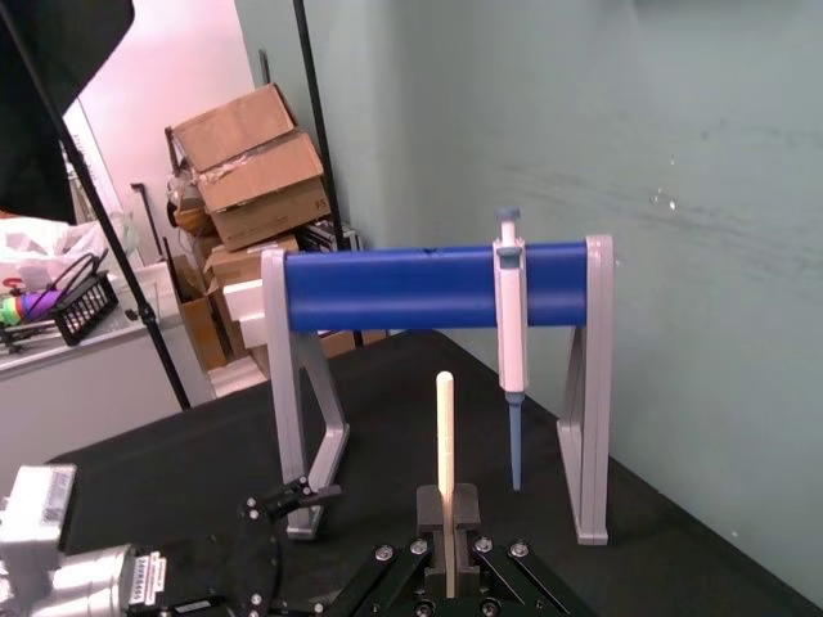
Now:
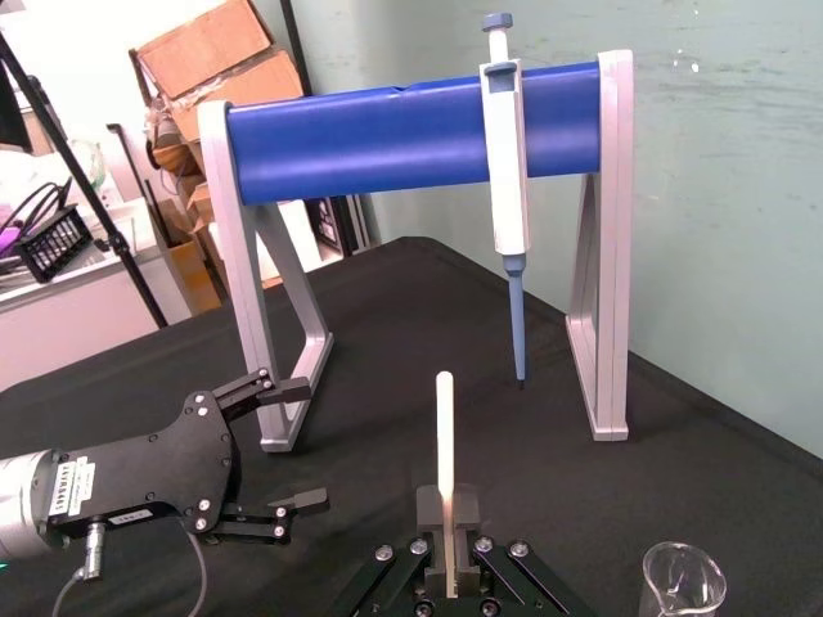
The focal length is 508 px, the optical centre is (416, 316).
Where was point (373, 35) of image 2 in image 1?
[390, 131]
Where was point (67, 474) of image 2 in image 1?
[143, 567]
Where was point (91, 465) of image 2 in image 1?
[163, 560]
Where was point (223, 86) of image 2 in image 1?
[247, 164]
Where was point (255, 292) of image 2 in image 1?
[295, 403]
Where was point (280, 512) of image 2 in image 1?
[318, 608]
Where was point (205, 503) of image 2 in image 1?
[256, 597]
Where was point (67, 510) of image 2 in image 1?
[144, 600]
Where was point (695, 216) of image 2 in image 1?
[674, 327]
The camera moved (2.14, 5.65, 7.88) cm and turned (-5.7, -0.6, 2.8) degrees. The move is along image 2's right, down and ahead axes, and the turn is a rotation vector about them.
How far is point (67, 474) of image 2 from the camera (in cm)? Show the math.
Same point in image 1: (143, 567)
Lens distortion: small
Without the rotation = (143, 567) rotated by (5.7, 0.6, -2.8) degrees = (172, 518)
Disparity in x = 172 − 67 = 105 px
Pixels from centre = 172 − 416 = -244 px
Depth = (focal length × move right − pixels from centre × move ahead) / disparity = (508 × 2.14 − (-244) × 7.88) / 105 = (1087.12 − (-1922.72)) / 105 = 3009.84 / 105 = 28.7 cm
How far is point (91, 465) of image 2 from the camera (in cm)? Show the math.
Same point in image 1: (163, 560)
Lens distortion: small
Without the rotation = (163, 560) rotated by (5.7, 0.6, -2.8) degrees = (190, 511)
Disparity in x = 190 − 91 = 99 px
Pixels from centre = 190 − 416 = -226 px
Depth = (focal length × move right − pixels from centre × move ahead) / disparity = (508 × 2.14 − (-226) × 7.88) / 99 = (1087.12 − (-1780.88)) / 99 = 2868 / 99 = 29.0 cm
